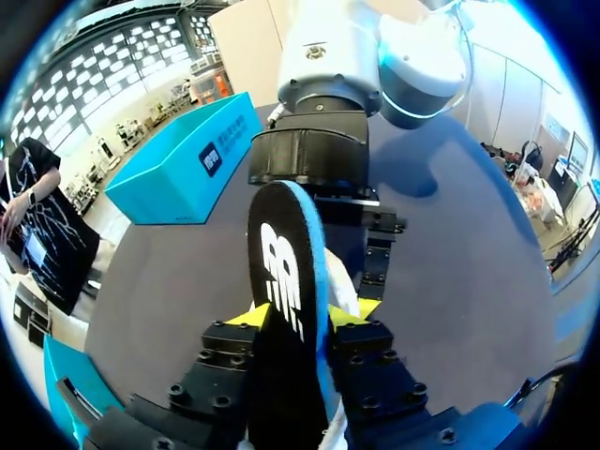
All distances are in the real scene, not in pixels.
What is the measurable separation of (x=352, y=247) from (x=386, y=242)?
0.358 ft

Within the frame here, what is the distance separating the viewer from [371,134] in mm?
413

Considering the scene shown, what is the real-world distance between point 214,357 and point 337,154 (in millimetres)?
106

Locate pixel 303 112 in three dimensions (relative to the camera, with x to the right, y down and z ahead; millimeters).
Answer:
(4, -87, 129)

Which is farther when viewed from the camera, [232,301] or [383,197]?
[383,197]

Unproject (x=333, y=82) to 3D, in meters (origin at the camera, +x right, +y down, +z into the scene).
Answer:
(0.025, -0.108, 0.114)

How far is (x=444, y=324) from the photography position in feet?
0.521

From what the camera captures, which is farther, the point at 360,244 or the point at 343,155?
the point at 360,244

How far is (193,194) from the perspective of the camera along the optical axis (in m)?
0.306

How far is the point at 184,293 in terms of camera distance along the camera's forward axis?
0.256 metres

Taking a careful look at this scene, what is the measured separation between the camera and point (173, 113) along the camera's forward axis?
5.536 m

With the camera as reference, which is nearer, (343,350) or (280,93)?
(343,350)

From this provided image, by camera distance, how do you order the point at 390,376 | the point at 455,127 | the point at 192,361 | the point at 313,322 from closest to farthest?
the point at 390,376 < the point at 313,322 < the point at 192,361 < the point at 455,127

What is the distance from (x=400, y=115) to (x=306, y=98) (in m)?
0.164

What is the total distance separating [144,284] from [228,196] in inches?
9.66

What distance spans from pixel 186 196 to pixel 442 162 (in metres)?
0.490

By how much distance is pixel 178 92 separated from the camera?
17.583 feet

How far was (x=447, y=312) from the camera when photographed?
0.544 feet

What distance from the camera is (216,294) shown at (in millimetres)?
247

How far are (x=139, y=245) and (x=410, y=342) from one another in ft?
1.763

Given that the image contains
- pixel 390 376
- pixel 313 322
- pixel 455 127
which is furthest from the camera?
pixel 455 127

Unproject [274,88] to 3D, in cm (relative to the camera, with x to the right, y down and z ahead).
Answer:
(-27.7, -161.2, 184.1)

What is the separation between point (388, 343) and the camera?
0.069m
